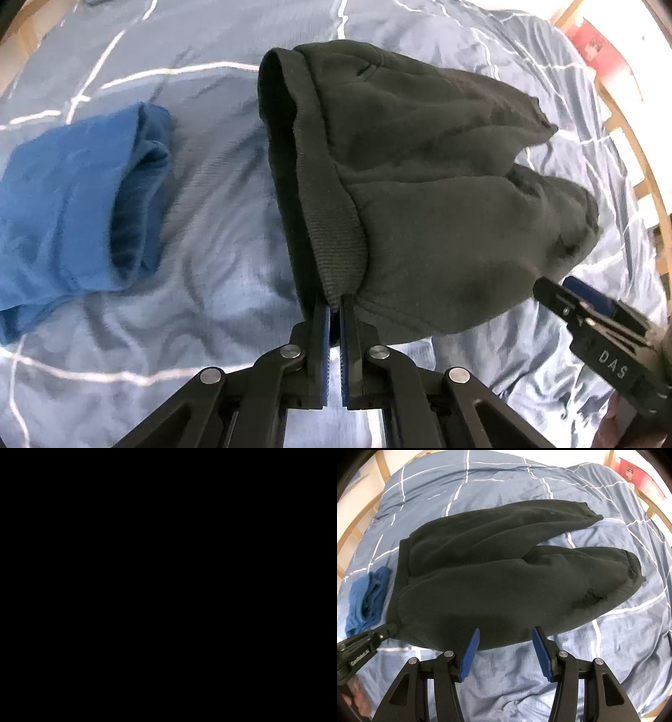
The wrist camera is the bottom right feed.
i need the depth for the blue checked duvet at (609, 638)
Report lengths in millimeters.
155 mm

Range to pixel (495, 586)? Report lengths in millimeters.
174 mm

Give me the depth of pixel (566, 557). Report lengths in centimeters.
19.8 cm

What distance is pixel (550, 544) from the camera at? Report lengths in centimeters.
23.9 cm

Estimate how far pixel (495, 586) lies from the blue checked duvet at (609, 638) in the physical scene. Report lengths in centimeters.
20.6 cm

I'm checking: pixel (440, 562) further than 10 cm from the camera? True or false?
true

